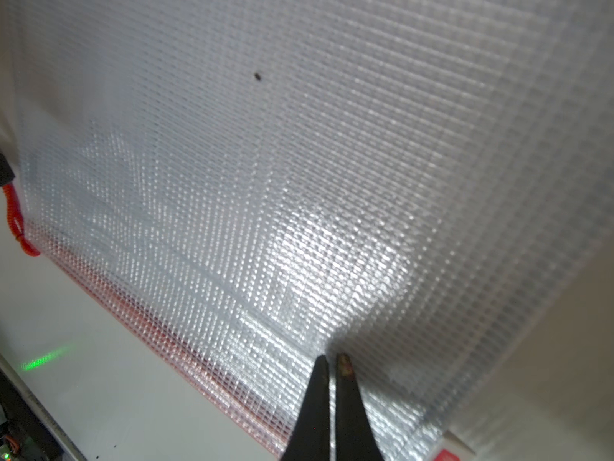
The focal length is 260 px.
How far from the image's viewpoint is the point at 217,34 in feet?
0.26

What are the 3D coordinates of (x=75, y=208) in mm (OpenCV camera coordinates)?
(-117, -11, 142)

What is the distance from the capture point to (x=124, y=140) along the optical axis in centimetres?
11.2

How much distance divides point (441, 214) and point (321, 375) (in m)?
0.06

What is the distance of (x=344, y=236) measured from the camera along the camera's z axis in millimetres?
77

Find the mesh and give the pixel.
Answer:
[278, 180]

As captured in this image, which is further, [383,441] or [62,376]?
[62,376]

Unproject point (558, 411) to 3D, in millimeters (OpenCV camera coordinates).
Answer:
(66, 45, 63)

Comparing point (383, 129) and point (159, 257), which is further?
point (159, 257)

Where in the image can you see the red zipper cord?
(15,223)

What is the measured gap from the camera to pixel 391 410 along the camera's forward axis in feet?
0.28

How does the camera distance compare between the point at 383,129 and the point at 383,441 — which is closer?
the point at 383,129

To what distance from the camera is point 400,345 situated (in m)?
0.08

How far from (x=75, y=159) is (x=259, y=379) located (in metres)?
0.13

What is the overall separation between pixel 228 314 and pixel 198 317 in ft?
0.06

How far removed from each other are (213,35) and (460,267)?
9.5 cm

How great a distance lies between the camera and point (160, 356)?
0.469 feet

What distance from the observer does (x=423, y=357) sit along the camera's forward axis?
0.07 metres

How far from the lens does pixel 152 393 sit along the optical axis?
0.17 m
